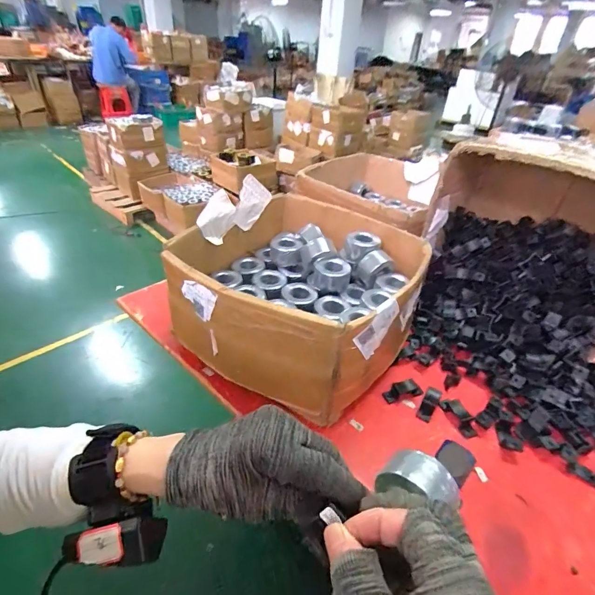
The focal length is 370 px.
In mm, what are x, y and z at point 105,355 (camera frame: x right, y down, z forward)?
(-959, 292, 1835)

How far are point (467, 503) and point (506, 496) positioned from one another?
0.057m

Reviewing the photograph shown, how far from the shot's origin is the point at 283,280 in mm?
670

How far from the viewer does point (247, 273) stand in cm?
67.9

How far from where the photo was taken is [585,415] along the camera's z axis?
522 millimetres

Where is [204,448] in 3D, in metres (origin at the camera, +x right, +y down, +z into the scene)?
(-0.065, 0.105, 0.257)

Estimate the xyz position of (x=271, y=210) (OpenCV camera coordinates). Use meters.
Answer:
(-0.053, -0.177, 0.747)

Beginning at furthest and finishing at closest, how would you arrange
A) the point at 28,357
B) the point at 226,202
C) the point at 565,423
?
the point at 28,357 > the point at 226,202 > the point at 565,423

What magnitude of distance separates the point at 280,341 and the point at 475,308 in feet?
1.262

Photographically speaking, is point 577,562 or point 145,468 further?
point 577,562

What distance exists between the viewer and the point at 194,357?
57.8 centimetres

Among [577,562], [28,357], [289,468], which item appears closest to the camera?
[289,468]

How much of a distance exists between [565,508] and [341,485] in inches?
14.82

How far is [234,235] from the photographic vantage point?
685 millimetres

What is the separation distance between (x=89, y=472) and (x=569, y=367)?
64.5 cm

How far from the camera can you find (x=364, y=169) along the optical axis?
107.6 cm

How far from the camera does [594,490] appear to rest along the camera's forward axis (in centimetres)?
45.8

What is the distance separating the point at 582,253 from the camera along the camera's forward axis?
0.648 metres

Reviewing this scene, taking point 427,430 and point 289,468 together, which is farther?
point 427,430

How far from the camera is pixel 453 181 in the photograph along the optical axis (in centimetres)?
72.5

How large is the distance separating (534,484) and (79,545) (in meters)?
0.498

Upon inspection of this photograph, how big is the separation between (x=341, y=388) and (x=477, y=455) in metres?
0.211

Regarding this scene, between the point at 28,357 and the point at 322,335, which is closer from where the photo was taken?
the point at 322,335
